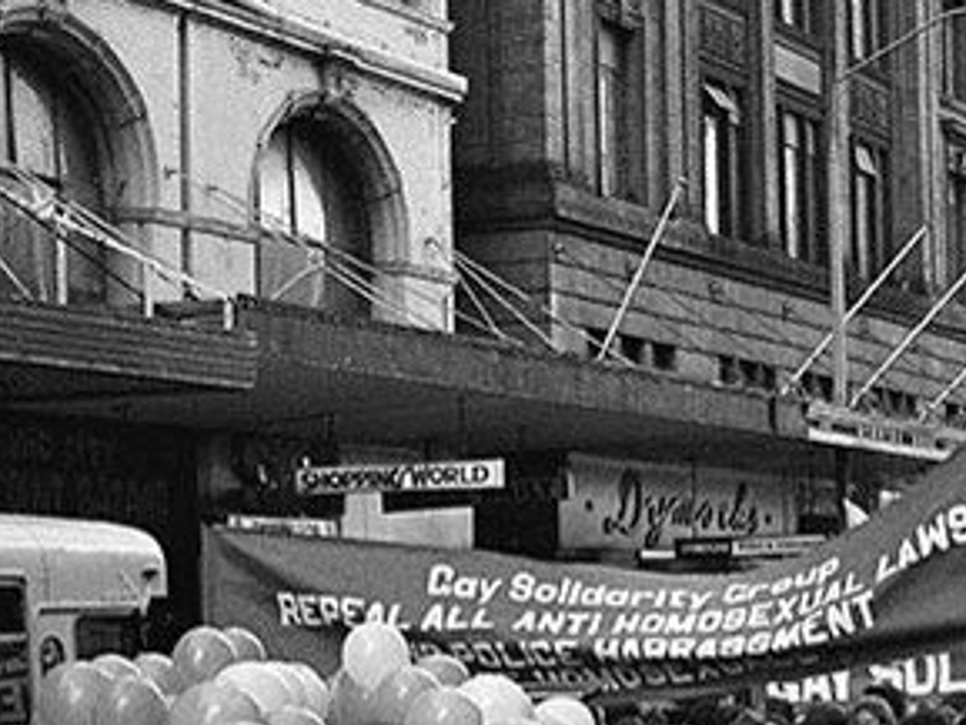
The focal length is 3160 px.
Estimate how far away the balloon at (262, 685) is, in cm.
980.5
